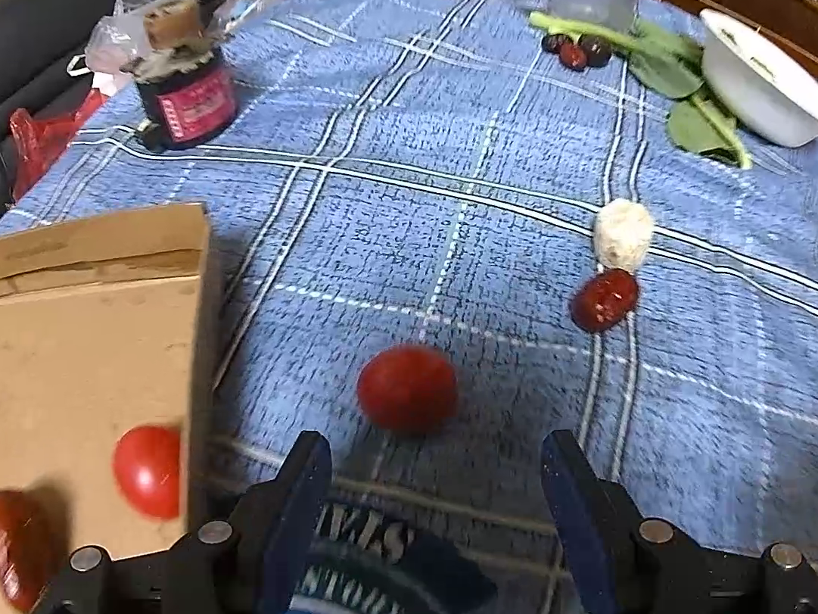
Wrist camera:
Project the centers of the red date and the red tomato @ x=407, y=388 onto the image's horizontal axis. Which end of the resulting interval, left or right, comes from the red date? Format: JSON
Answer: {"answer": "right"}
Taking horizontal pixel position as a number rising toward the right, does the red date score lower than the red tomato @ x=407, y=388? Format: JSON
Answer: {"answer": "no"}
If one sentence says the white chunk is not left of centre and another says the white chunk is not right of centre, which sentence is wrong, the first or the second? Format: JSON
Answer: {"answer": "the second"}
If the arms must not cross, with one working from the image's left and the other from its right, which object goes to the left arm, the white chunk or the dark jar? Format: JSON
Answer: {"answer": "the dark jar"}
